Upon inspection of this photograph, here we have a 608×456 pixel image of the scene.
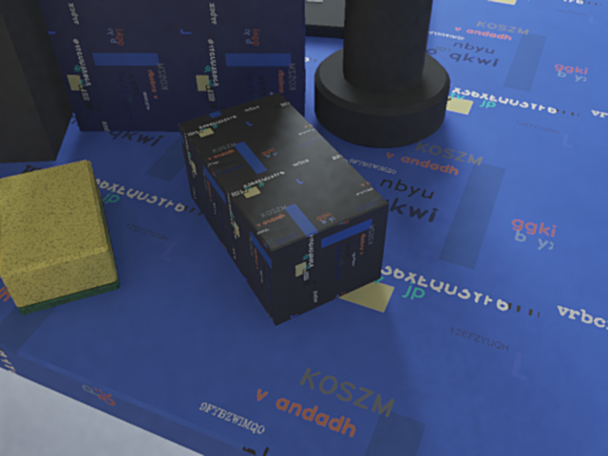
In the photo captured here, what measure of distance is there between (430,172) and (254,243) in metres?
0.17

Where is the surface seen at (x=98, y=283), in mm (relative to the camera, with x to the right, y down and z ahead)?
(-116, 31, 349)

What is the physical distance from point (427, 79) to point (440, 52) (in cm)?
11.3

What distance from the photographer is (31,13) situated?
414 mm

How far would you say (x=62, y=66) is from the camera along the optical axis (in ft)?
1.42

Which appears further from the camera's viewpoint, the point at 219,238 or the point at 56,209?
the point at 219,238

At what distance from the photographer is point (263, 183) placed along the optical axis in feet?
1.09

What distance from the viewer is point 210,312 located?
346 mm

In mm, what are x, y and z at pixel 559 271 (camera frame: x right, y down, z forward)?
(151, 26, 365)

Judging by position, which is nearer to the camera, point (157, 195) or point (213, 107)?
point (157, 195)

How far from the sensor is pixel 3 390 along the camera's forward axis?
1001mm

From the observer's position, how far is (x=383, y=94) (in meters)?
0.44

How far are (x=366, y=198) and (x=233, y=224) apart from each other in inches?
2.97

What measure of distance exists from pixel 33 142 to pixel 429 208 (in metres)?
0.28

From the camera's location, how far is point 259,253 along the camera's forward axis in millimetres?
314

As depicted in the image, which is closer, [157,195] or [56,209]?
[56,209]

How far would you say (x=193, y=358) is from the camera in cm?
32.4
